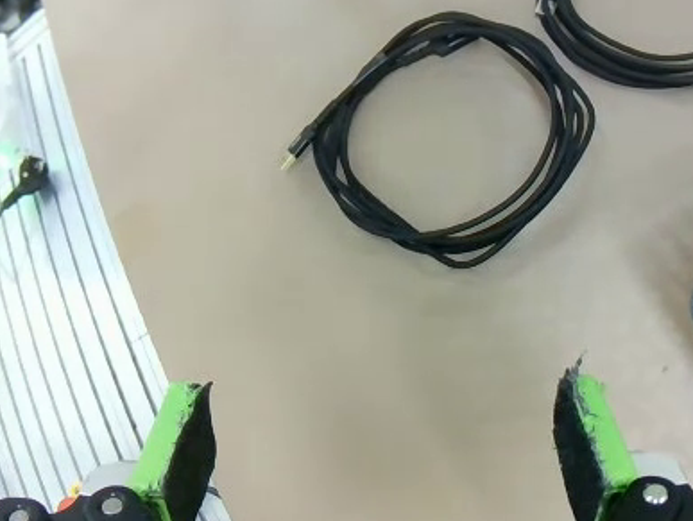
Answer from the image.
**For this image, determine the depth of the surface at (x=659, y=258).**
roughly 13.7in

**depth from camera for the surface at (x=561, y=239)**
roughly 14.6in

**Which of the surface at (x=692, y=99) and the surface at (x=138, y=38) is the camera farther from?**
the surface at (x=138, y=38)

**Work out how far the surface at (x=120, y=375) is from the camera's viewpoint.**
roughly 24.4in

